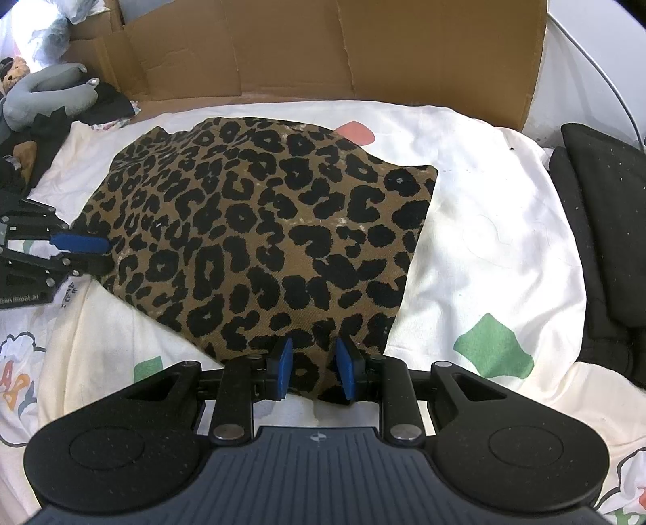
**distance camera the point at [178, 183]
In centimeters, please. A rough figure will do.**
21 cm.

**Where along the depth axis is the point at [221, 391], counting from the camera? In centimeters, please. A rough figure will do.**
About 7 cm from the camera.

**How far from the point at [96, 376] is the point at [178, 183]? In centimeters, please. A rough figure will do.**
Roughly 15 cm.

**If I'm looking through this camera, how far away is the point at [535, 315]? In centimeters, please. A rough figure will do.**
About 14 cm from the camera.

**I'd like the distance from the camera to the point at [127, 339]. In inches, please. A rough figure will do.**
I'd say 7 in.

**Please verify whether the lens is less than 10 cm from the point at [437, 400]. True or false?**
true

